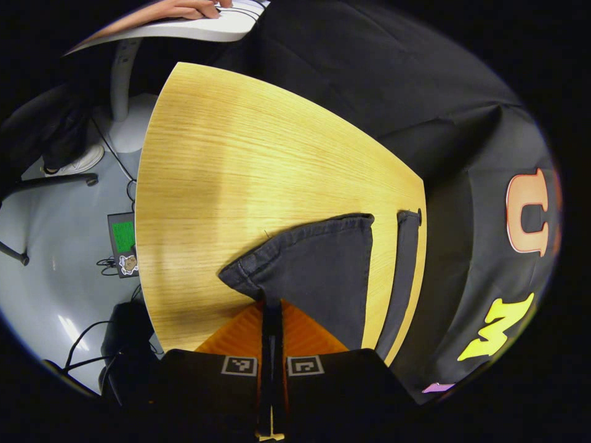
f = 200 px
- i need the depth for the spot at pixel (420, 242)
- About 528 mm.
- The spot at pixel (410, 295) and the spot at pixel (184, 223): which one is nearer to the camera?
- The spot at pixel (184, 223).
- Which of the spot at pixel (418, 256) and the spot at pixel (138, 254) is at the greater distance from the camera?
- The spot at pixel (418, 256).
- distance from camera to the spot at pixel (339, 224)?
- About 210 mm.
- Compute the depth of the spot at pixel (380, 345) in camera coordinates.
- About 354 mm.
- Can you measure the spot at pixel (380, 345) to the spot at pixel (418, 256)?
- About 312 mm.
